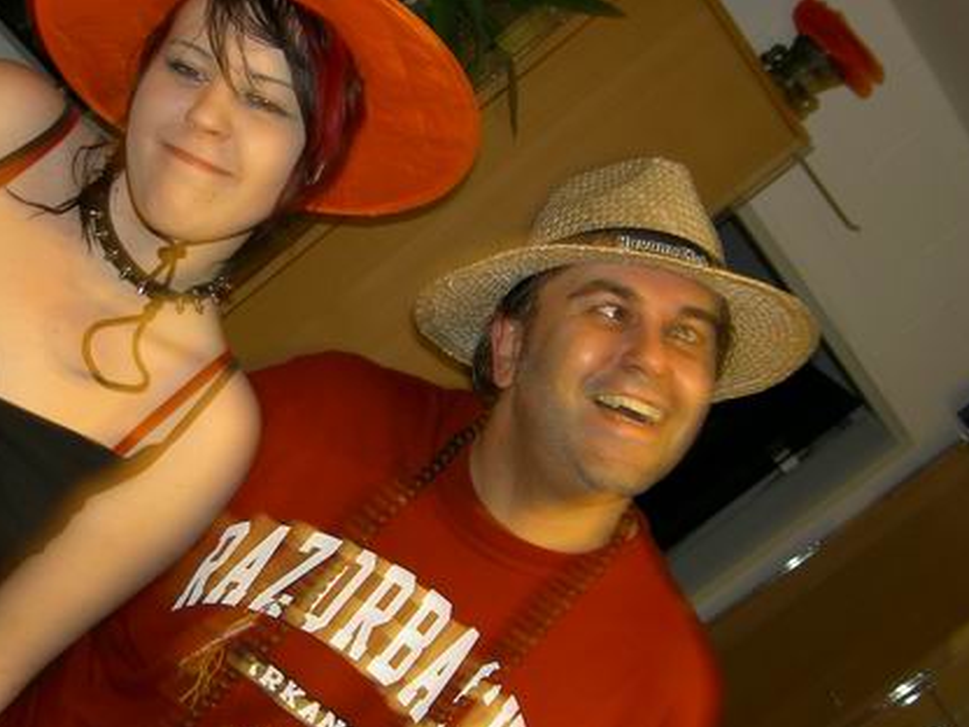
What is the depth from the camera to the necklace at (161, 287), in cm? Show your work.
Edges: (89, 193), (219, 301)
Real size parallel to the image plane ≈ 12.4 cm
Apparent size = sqrt((219 - 89)^2 + (301 - 193)^2) = 169 px
Focal length ≈ 1680 px
Depth = focal length * real size / apparent size = 1680 * 12.4 / 169 = 123.3 cm
